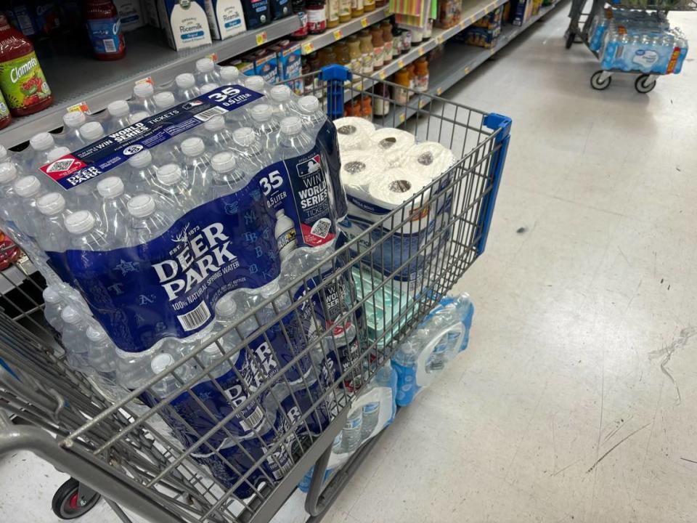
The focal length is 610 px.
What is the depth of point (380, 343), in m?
0.984
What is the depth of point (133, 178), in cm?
69.3
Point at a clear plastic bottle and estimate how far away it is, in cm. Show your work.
Position in the image: (115, 210)
Endpoints: (109, 176), (120, 245)
Apparent size = sqrt((120 - 109)^2 + (245 - 176)^2) = 70 px
Actual size: about 7.5 cm
Distance from the camera = focal length * actual size / apparent size = 610 * 7.5 / 70 = 65.4 cm
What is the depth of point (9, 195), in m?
0.682
